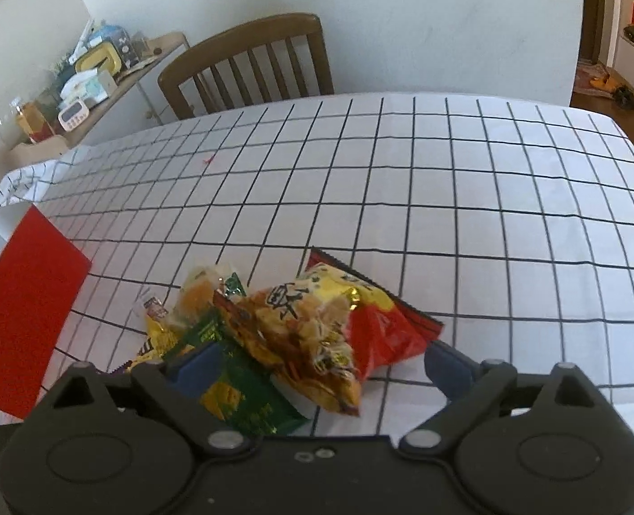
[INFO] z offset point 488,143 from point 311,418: 10.1 cm
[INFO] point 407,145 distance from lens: 30.6 cm
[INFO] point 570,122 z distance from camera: 28.1 cm
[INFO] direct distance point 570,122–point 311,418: 40.1 cm
